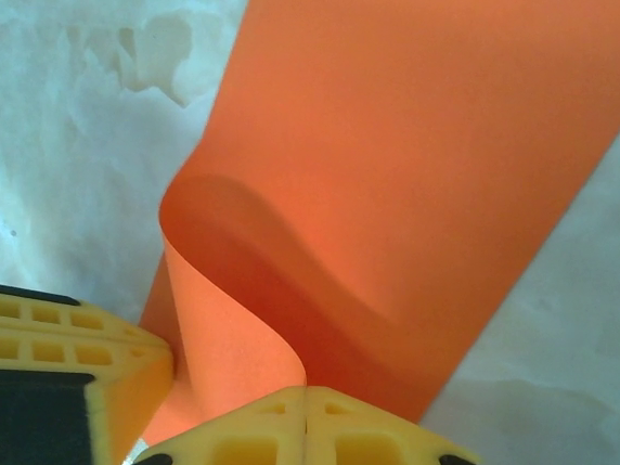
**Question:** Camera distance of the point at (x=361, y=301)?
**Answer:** 0.105 m.

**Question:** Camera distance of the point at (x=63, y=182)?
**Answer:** 0.179 m.

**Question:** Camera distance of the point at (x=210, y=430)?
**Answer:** 0.069 m.

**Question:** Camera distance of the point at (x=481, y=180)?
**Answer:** 0.091 m.

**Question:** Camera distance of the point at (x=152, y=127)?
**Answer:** 0.146 m.

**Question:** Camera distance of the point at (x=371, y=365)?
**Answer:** 0.104 m.

